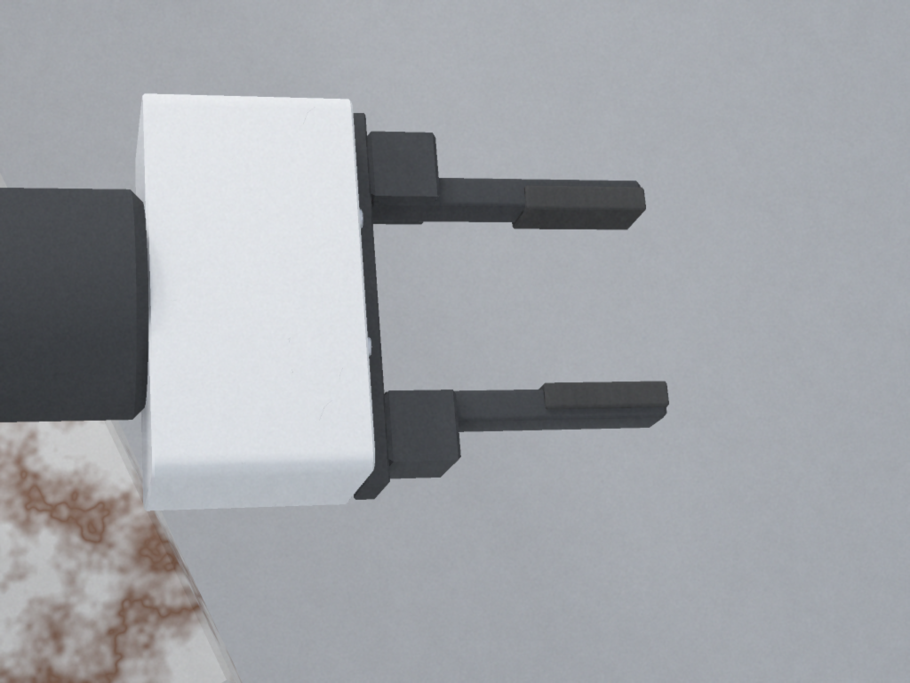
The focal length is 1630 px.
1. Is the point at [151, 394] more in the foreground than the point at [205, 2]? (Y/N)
Y
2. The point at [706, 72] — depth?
145.3 cm
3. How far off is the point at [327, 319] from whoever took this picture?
39.9 cm
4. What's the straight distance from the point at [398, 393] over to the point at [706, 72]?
109.8 cm
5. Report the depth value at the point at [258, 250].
40.1 cm
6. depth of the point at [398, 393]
41.2 cm
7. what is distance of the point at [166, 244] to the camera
39.6 cm
